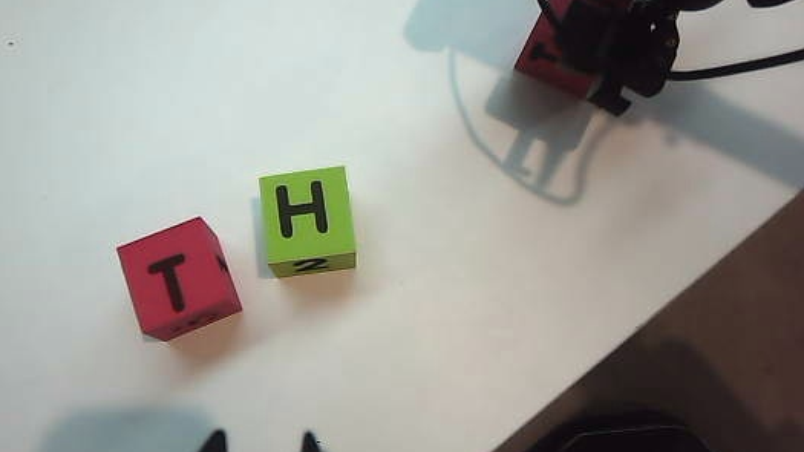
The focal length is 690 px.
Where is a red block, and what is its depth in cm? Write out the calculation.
Pixel: (175, 270)
Edges: (159, 231), (196, 328)
Span in pixels = sqrt((196 - 159)^2 + (328 - 231)^2) = 104 px
Actual span: about 6.2 cm
Depth = focal length * actual span / span in pixels = 690 * 6.2 / 104 = 41.1 cm
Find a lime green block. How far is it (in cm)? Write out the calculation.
Pixel: (308, 224)
Edges: (264, 227), (351, 216)
Span in pixels = sqrt((351 - 264)^2 + (227 - 216)^2) = 88 px
Actual span: about 4.9 cm
Depth = focal length * actual span / span in pixels = 690 * 4.9 / 88 = 38.4 cm
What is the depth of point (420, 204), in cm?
44.2
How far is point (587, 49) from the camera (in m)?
0.35
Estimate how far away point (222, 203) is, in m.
0.45
